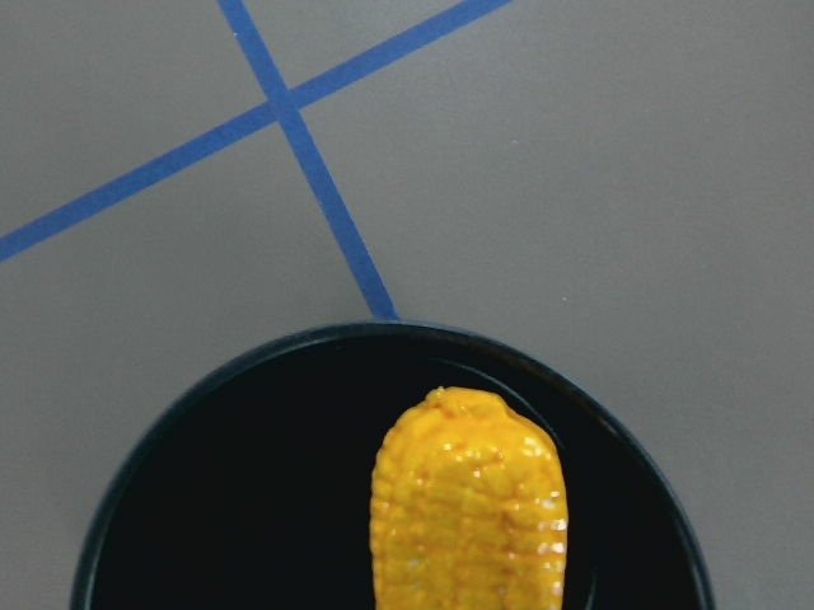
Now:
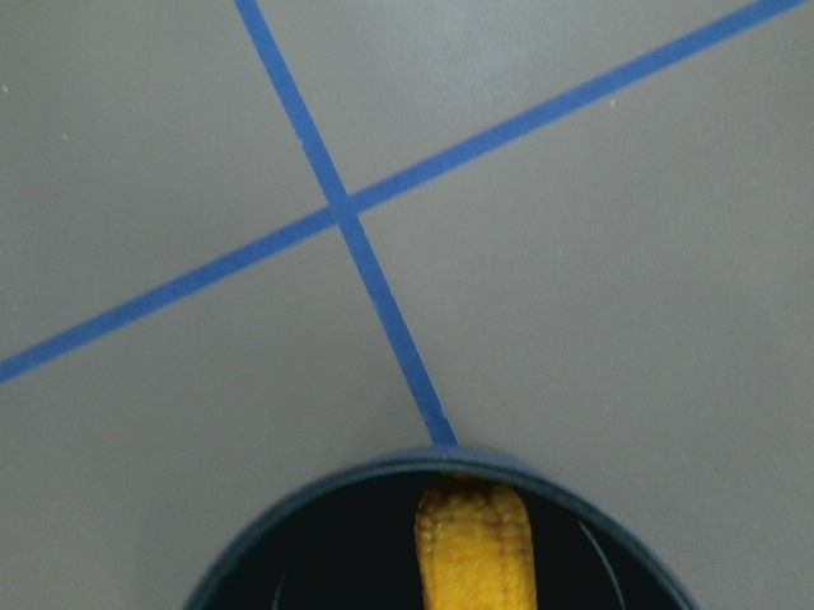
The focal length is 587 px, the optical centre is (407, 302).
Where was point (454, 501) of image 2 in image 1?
moved
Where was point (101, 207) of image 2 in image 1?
out of view
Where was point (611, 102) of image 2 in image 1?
out of view
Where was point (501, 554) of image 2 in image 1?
moved
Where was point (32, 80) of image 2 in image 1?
out of view
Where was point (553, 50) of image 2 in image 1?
out of view
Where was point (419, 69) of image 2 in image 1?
out of view
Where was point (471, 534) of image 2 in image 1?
moved
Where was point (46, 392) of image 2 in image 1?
out of view
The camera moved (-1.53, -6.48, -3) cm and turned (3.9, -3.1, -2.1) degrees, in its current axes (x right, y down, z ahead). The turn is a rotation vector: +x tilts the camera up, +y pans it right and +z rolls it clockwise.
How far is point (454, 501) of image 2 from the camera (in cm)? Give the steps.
Same point in image 1: it moved, so can't triangulate
Estimated depth ~ 23.7 cm
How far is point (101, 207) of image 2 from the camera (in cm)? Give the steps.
Same point in image 1: out of view, so can't triangulate
Estimated depth ~ 31.6 cm
